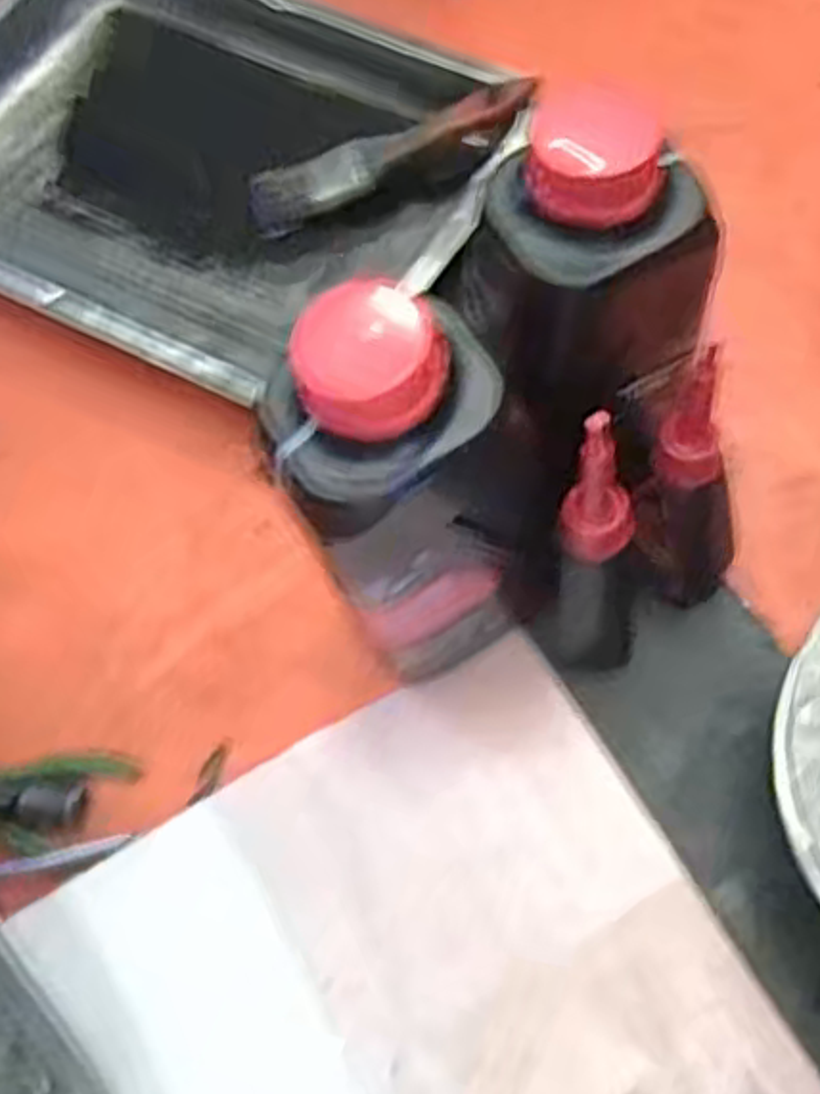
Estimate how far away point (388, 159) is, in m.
0.62
